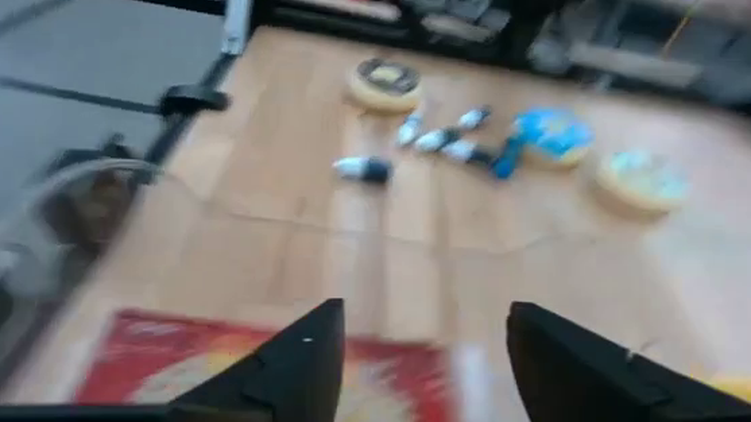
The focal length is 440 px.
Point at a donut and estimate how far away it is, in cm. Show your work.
Pixel: (384, 84)
Endpoints: (348, 82), (420, 88)
Apparent size = √((420 − 348)² + (88 − 82)²) = 72 px
True size ≈ 8.0 cm
Depth = focal length × true size ÷ apparent size = 440 × 8.0 ÷ 72 = 48.9 cm
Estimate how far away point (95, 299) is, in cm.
25.4
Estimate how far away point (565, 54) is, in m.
0.639
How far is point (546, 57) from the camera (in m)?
0.632
